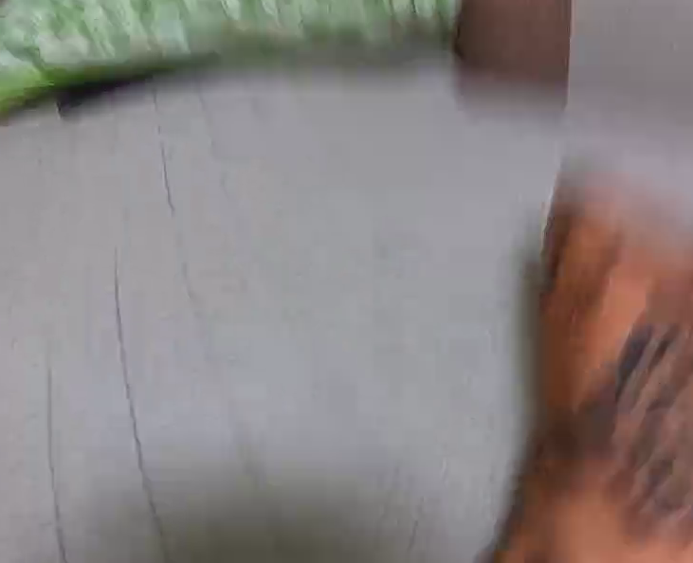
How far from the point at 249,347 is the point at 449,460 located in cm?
11.4

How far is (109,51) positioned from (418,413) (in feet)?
1.405

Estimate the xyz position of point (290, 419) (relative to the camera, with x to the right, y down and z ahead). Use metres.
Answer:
(-0.025, 0.058, 0.245)

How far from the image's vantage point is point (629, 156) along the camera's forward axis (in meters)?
0.397

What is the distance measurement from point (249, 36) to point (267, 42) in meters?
0.016

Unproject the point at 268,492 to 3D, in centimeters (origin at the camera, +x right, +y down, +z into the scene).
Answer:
(-3.3, 8.1, 21.8)

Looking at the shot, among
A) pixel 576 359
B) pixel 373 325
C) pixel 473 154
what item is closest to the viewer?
pixel 576 359

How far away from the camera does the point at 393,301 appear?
0.977 feet

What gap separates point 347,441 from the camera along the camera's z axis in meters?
0.233

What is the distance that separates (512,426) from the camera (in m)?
0.232

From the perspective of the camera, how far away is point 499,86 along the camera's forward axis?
0.430m

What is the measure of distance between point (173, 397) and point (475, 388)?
14.0 cm

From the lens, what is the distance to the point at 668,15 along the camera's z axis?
14.08 inches

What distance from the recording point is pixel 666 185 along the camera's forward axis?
37.4 centimetres

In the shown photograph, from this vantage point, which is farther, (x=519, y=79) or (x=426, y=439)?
(x=519, y=79)

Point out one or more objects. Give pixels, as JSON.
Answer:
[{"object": "counter", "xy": [104, 366]}]

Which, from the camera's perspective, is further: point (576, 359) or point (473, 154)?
point (473, 154)

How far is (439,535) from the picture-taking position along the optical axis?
19.6 cm
